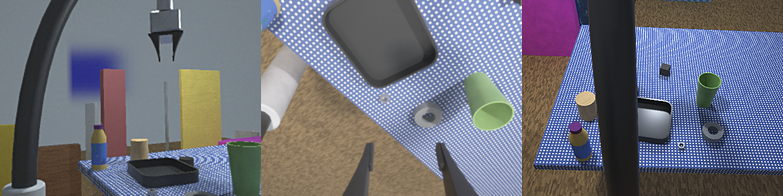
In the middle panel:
Input: please estimate depth for the tray near (381, 38)
I need it in cm. Format: JSON
Output: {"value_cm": 44.7}
Input: Has the nut near (384, 96) got more than 110 cm of space between it and the camera? Format: JSON
Output: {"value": false}
Input: depth from camera for the cup near (483, 96)
I need it in cm. Format: JSON
Output: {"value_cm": 43.2}
Input: What's the depth of the spot at pixel (469, 173) in this frame in cm? Format: JSON
Output: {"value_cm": 73.3}
Input: Does the gap between the lens and the spot at pixel (375, 83) exceed 37 cm? Format: JSON
Output: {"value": true}
